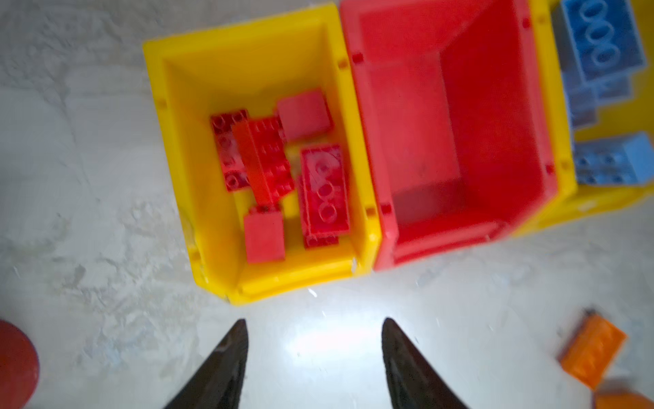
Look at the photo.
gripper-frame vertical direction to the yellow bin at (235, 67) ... Up
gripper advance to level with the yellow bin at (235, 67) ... 11.9 cm
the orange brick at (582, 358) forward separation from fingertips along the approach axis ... 7.6 cm
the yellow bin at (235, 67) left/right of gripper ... Left
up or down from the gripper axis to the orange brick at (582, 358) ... Down
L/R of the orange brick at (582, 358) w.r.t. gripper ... Right
